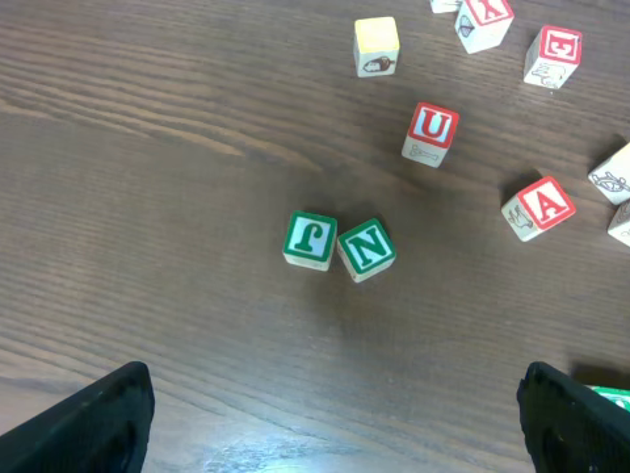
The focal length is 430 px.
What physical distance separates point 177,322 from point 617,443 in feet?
0.900

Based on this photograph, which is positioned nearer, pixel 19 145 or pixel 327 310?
pixel 327 310

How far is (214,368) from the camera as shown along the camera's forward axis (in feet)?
0.938

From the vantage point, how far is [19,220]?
0.322 m

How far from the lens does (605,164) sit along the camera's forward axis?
0.286 metres

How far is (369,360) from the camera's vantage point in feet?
0.926

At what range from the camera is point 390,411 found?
10.74 inches

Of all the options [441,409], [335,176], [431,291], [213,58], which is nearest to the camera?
[441,409]

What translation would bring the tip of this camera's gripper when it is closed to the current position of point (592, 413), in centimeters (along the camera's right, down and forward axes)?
(4.2, -0.5, -2.8)

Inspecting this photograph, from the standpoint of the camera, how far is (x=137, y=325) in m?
0.296

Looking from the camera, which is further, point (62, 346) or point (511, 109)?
point (511, 109)

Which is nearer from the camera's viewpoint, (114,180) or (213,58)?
(114,180)

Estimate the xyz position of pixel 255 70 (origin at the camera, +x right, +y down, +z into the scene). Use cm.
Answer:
(-4.8, -13.4, 34.7)

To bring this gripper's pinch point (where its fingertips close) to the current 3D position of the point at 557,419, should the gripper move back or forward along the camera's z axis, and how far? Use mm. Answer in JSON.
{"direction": "back", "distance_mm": 20}

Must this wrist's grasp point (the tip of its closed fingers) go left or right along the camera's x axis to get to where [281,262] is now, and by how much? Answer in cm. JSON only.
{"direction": "left", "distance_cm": 2.6}

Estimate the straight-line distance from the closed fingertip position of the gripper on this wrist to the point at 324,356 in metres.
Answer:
0.195

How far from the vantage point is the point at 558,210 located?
0.272 m

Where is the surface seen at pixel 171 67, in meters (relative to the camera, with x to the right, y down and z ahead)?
(-0.117, -0.138, 0.352)

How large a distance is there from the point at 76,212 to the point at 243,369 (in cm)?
17.1

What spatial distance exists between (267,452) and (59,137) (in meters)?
0.281

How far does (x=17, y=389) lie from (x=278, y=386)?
0.175 meters

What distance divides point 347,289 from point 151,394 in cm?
20.4

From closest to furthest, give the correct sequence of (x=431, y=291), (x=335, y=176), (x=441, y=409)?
(x=441, y=409) < (x=431, y=291) < (x=335, y=176)

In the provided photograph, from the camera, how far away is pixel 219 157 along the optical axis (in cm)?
32.7

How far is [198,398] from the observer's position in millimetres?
281

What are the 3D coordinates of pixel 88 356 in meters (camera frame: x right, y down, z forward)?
(-0.153, 0.081, 0.292)

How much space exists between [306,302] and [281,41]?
0.216 m
